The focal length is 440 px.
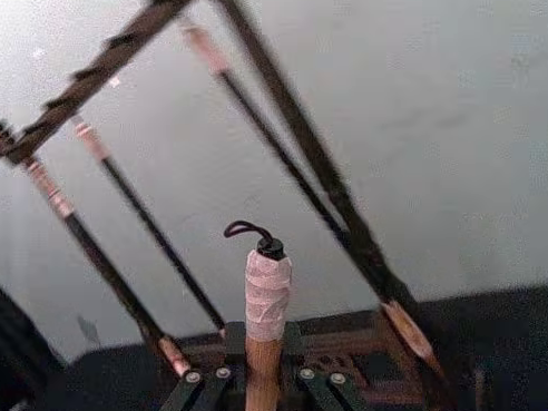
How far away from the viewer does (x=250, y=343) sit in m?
0.144

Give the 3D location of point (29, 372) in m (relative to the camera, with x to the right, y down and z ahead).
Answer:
(-0.533, 0.366, 0.922)

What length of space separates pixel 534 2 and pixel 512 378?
0.260m

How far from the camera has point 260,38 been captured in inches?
8.39

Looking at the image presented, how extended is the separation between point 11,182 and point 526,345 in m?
0.710

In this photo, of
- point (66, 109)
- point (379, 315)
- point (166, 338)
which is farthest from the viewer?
point (166, 338)

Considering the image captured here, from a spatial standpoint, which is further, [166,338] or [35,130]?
[166,338]

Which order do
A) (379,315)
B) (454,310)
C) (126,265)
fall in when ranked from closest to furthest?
(379,315) < (454,310) < (126,265)

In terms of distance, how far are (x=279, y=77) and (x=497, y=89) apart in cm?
19.7

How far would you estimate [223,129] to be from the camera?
0.450 metres

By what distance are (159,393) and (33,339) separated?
53.8 centimetres

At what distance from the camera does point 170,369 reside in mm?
397

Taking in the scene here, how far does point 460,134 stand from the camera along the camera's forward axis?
358 mm

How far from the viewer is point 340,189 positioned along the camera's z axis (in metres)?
0.237

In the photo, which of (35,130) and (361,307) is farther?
(361,307)

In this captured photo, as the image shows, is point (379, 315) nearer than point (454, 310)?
Yes

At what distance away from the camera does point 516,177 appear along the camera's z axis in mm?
359

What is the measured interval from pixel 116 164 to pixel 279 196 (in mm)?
225

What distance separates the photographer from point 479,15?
309 millimetres

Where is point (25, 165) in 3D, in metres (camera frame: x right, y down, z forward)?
(-0.210, -0.034, 0.353)

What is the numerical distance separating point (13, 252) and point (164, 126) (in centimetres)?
52.9

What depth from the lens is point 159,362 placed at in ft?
1.340

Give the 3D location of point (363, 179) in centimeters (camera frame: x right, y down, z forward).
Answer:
(8.3, -2.4, 41.5)
